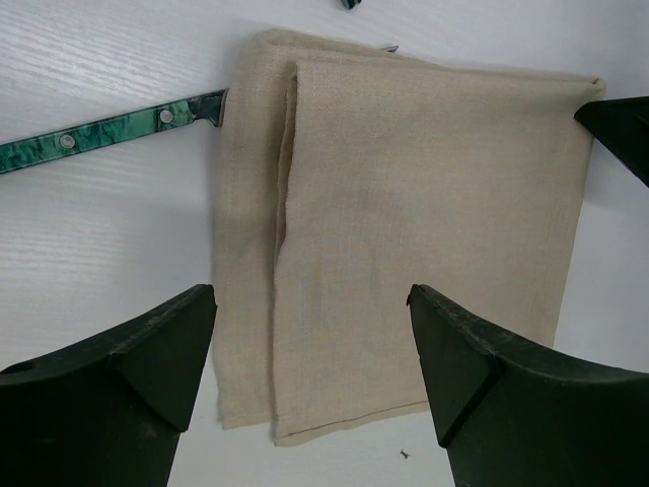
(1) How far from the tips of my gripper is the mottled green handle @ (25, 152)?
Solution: 15.2 centimeters
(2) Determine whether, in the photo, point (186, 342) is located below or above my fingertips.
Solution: below
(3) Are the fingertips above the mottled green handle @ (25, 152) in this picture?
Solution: no
